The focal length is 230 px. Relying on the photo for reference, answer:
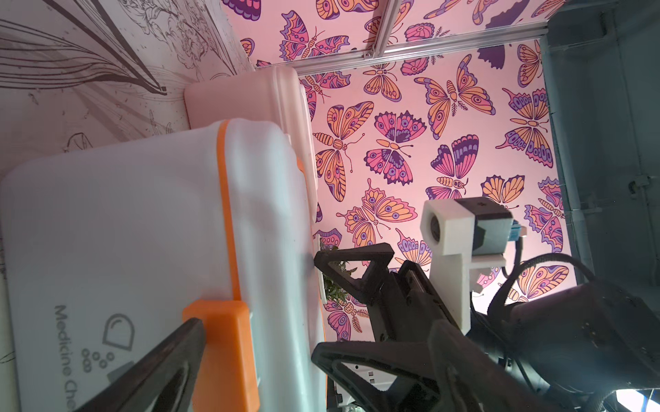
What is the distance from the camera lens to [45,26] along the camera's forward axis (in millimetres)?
154

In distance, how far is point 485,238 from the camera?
14.6 cm

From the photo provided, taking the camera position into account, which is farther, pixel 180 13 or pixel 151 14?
pixel 180 13

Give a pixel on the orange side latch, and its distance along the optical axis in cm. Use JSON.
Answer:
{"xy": [221, 353], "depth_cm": 9.6}

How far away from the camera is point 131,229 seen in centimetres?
11.1

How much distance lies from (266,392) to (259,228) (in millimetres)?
77

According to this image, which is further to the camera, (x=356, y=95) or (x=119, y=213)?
(x=356, y=95)

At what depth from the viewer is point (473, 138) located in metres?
0.744

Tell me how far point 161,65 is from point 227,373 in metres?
0.312

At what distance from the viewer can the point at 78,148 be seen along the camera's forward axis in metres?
0.166

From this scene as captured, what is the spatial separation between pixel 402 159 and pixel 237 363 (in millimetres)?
751

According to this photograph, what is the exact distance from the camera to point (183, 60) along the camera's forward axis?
31.6cm

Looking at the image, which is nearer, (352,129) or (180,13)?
(180,13)

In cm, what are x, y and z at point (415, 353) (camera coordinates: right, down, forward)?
(5.9, 8.7, 14.1)

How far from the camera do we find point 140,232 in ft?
0.363

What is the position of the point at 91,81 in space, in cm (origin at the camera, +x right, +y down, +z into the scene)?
(-18.0, -9.0, 18.2)

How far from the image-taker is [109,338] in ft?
0.366

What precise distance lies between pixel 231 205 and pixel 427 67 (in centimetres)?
85.6
